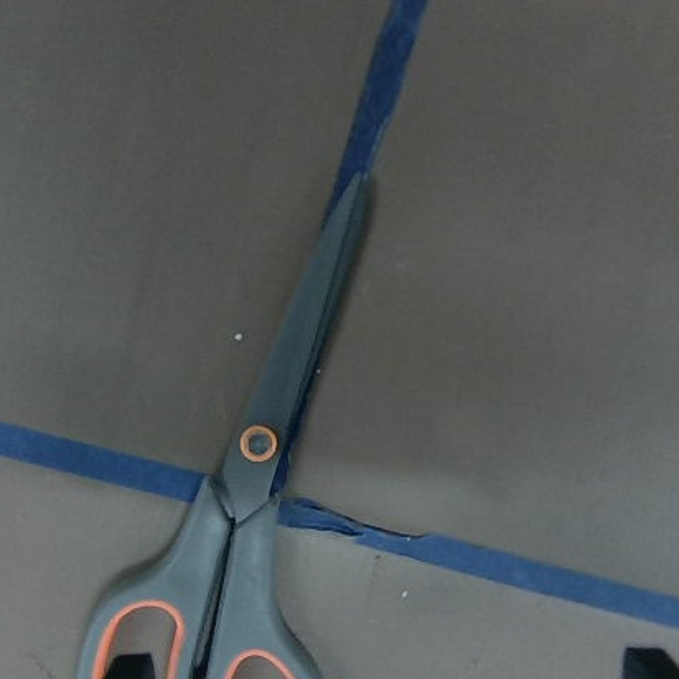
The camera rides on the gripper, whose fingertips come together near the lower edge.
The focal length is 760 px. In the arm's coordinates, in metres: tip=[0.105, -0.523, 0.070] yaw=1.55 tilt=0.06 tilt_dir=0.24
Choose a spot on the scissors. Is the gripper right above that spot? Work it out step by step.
Scissors: pixel (211, 580)
Spot straight below the gripper: (360, 542)
Offset right in the image ≈ -0.046 m
Offset up in the image ≈ -0.011 m
Image right, in the arm's axes = (cos(yaw), sin(yaw)) = (cos(1.55), sin(1.55)) = (0.021, 1.000)
Image up, in the arm's axes = (-sin(yaw), cos(yaw)) = (-1.000, 0.021)
Move = offset right × image right + offset up × image up = -0.046 × (0.021, 1.000) + (-0.011) × (-1.000, 0.021) = (0.010, -0.046) m
Goal = tip + move = (0.105, -0.523) + (0.010, -0.046) = (0.115, -0.569) m
Length of the move = √(0.010² + (-0.046)²) = 0.047 m
Lined up (within 0.02 m)? 0.047 ≥ 0.02, so no
